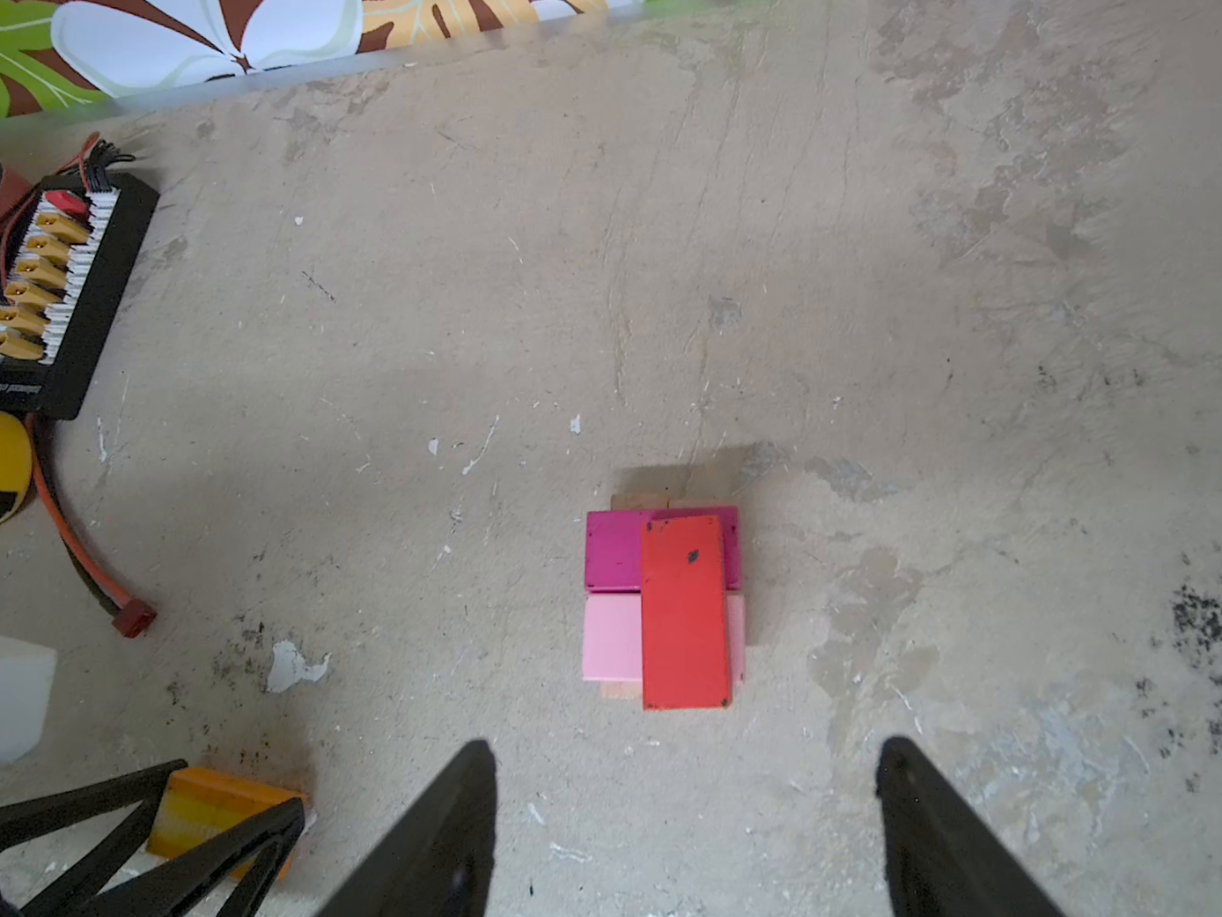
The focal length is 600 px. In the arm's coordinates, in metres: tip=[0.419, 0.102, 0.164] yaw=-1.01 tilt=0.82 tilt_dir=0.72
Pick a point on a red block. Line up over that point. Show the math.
Red block: pixel (688, 668)
Spot straight below the gripper: (742, 703)
Offset right in the image ≈ -0.015 m
Offset up in the image ≈ 0.013 m
Image right, in the arm's axes = (cos(yaw), sin(yaw)) = (cos(-1.01), sin(-1.01)) = (0.532, -0.847)
Image up, in the arm's axes = (-sin(yaw), cos(yaw)) = (0.847, 0.532)
Move = offset right × image right + offset up × image up = -0.015 × (0.532, -0.847) + 0.013 × (0.847, 0.532) = (0.003, 0.020) m
Target = tip + move = (0.419, 0.102) + (0.003, 0.020) = (0.422, 0.122) m
Length of the move = √(0.003² + 0.020²) = 0.02022 m
Lined up already (within 0.02 m)? 0.02022 ≥ 0.02, so no
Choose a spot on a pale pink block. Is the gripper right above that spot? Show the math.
Pale pink block: pixel (611, 661)
Spot straight below the gripper: (742, 703)
Offset right in the image ≈ -0.046 m
Offset up in the image ≈ 0.015 m
Image right, in the arm's axes = (cos(yaw), sin(yaw)) = (cos(-1.01), sin(-1.01)) = (0.532, -0.847)
Image up, in the arm's axes = (-sin(yaw), cos(yaw)) = (0.847, 0.532)
Move = offset right × image right + offset up × image up = -0.046 × (0.532, -0.847) + 0.015 × (0.847, 0.532) = (-0.012, 0.047) m
Target = tip + move = (0.419, 0.102) + (-0.012, 0.047) = (0.407, 0.149) m
Length of the move = √((-0.012)² + 0.047²) = 0.049 m
Lined up (within 0.02 m)? 0.049 ≥ 0.02, so no
